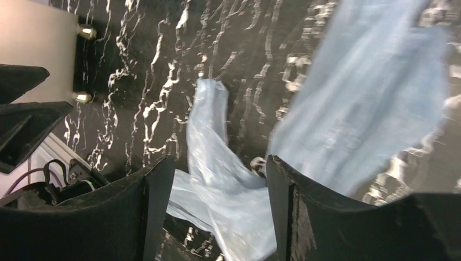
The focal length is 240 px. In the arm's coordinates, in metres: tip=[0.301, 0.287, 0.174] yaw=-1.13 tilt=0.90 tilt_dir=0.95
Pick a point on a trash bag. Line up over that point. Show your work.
Trash bag: at (367, 104)
Going straight down, the gripper lands at: (273, 140)
Offset right in the image ~ 0.077 m
Offset up in the image ~ 0.035 m
Image right, in the arm's axes = (cos(yaw), sin(yaw)) = (cos(-1.13), sin(-1.13)) = (0.427, -0.904)
Image up, in the arm's axes = (-sin(yaw), cos(yaw)) = (0.904, 0.427)
Move = offset right * image right + offset up * image up = 0.077 * (0.427, -0.904) + 0.035 * (0.904, 0.427) = (0.065, -0.055) m
Target = tip + move = (0.301, 0.287) + (0.065, -0.055) = (0.366, 0.232) m
Distance to move = sqrt(0.065**2 + (-0.055)**2) = 0.085 m
Lined up already (within 0.02 m)? 0.085 >= 0.02, so no
